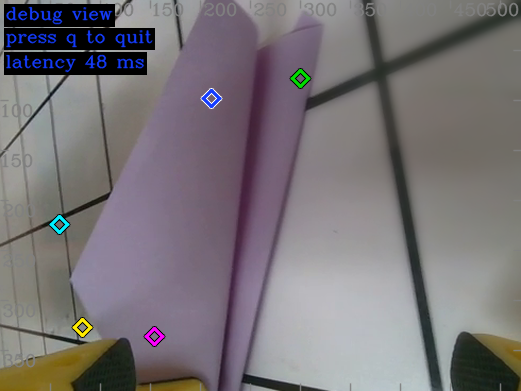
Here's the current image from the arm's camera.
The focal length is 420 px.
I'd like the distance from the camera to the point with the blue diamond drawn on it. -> around 14.9 centimetres
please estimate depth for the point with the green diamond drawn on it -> around 14.6 centimetres
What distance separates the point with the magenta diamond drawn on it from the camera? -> around 16.4 centimetres
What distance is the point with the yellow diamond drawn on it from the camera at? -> around 32.6 centimetres
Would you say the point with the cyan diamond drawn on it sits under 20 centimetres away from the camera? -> nope
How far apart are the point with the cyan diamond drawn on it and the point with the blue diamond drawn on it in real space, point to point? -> around 25.8 centimetres
